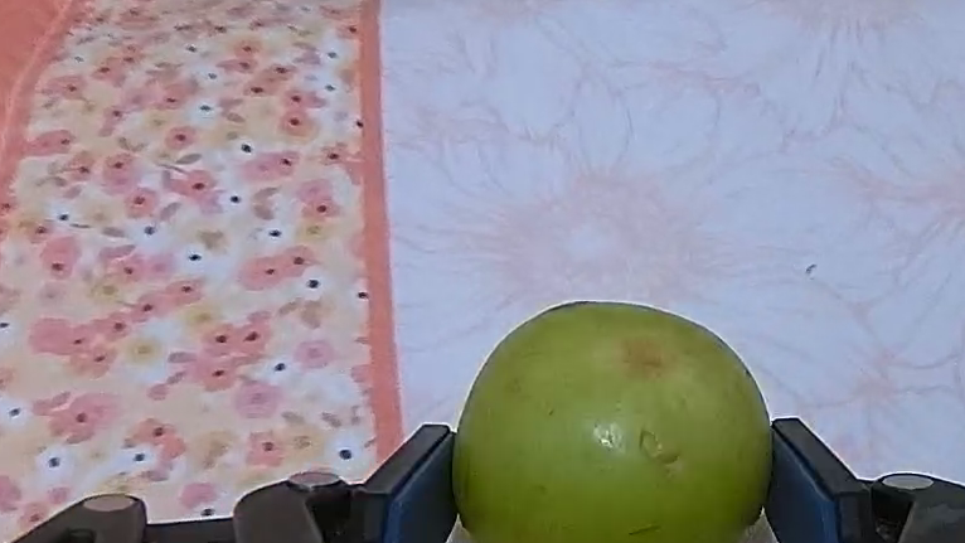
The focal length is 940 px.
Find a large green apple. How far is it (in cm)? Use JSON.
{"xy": [610, 457], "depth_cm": 12.5}
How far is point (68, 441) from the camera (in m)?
0.184
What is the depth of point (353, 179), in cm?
23.5
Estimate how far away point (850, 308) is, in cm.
22.2
